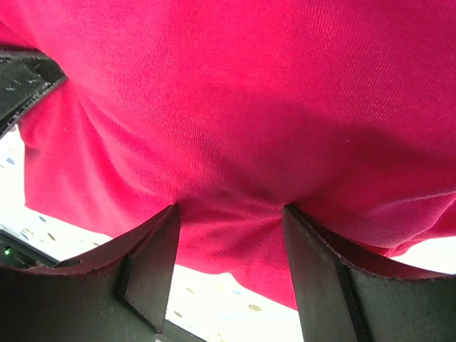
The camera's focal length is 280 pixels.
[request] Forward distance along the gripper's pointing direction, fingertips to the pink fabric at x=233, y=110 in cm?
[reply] 0.7
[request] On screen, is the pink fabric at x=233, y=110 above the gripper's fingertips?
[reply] Yes.
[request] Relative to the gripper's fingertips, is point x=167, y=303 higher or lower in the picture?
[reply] Lower.
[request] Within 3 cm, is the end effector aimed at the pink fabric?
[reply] No.
